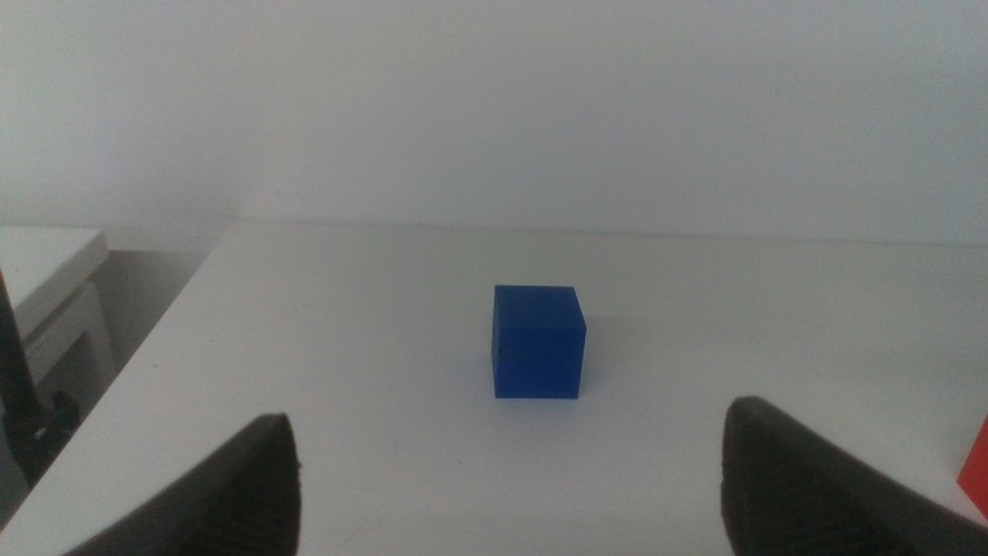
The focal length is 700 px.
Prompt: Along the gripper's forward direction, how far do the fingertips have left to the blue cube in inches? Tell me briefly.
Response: About 9.9 inches along the axis.

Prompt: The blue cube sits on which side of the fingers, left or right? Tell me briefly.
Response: For the blue cube, it's right.

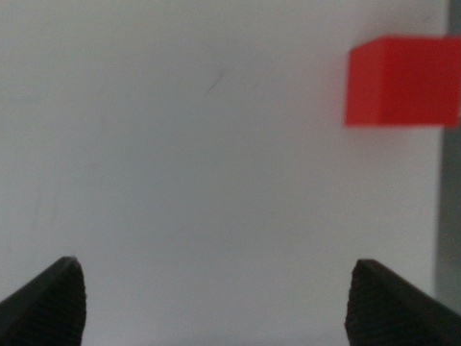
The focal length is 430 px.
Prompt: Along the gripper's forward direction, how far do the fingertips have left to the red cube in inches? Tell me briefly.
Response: About 6.1 inches along the axis.

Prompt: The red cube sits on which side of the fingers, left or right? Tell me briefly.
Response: For the red cube, it's right.

